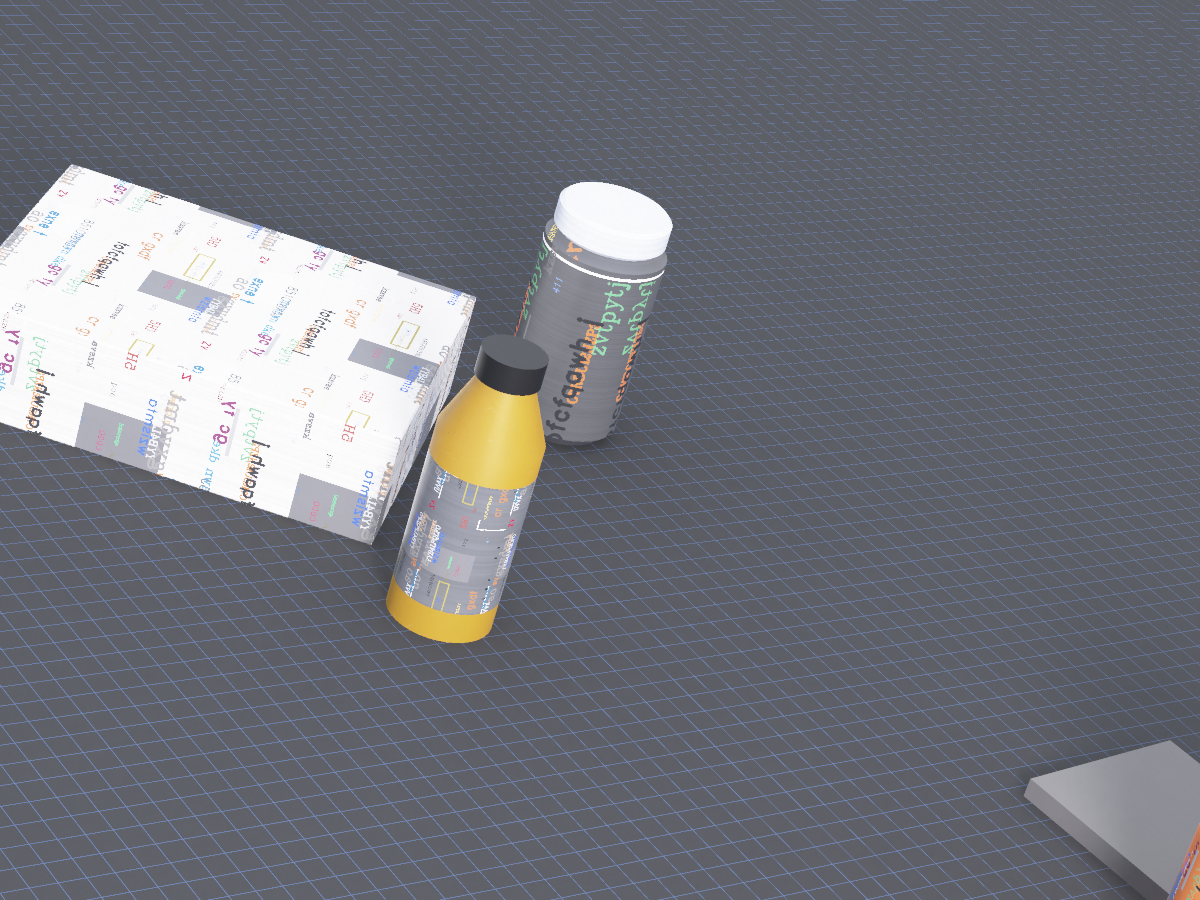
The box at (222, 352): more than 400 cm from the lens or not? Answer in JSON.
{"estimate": false}
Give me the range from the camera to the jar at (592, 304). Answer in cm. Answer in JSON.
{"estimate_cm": 169}
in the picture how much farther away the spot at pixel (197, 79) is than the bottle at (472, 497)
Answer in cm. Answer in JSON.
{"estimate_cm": 49}
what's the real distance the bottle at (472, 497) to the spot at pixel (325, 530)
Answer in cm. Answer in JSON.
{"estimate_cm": 12}
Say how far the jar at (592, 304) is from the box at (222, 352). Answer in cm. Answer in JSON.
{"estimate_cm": 19}
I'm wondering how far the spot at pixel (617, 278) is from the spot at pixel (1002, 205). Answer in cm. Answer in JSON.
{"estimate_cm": 54}
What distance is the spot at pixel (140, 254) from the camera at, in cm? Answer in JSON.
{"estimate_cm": 167}
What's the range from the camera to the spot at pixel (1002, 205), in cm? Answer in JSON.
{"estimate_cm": 217}
